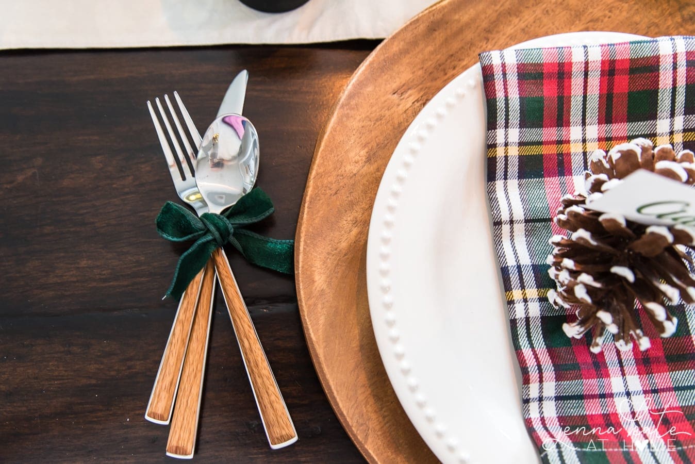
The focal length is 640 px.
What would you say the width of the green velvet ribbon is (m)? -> 0.076
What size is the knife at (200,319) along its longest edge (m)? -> 0.227
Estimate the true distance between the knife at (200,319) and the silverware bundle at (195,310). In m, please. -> 0.007
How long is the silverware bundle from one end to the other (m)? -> 0.225
